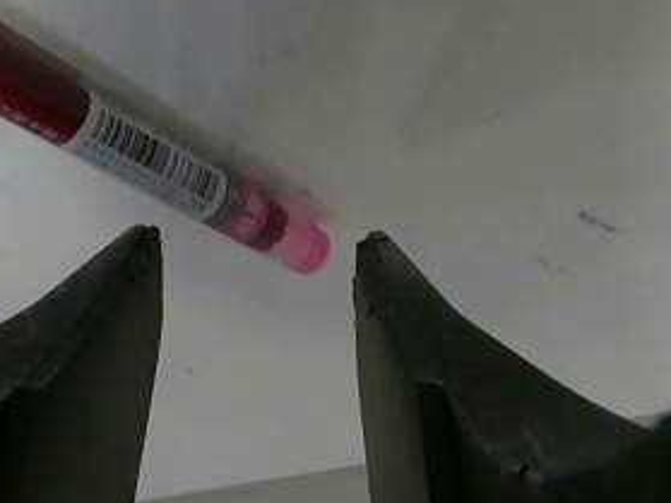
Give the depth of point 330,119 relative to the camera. 14.8 centimetres
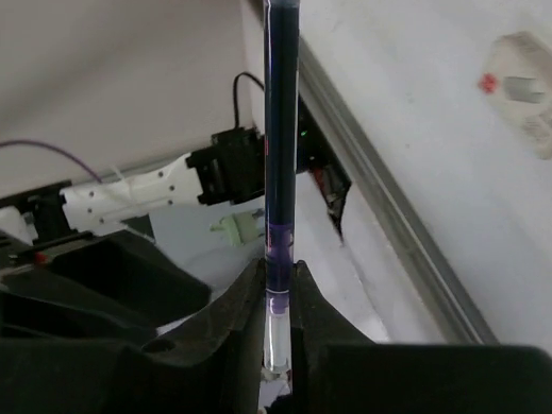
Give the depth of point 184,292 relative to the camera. 23.2 centimetres
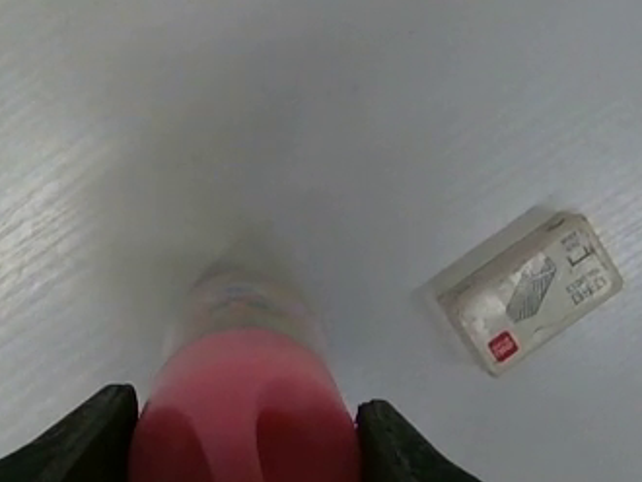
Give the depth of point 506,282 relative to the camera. 25.5 centimetres
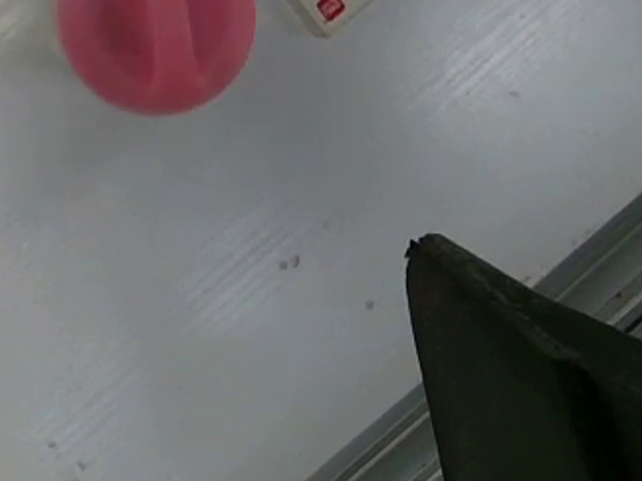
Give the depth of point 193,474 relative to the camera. 32.8 centimetres
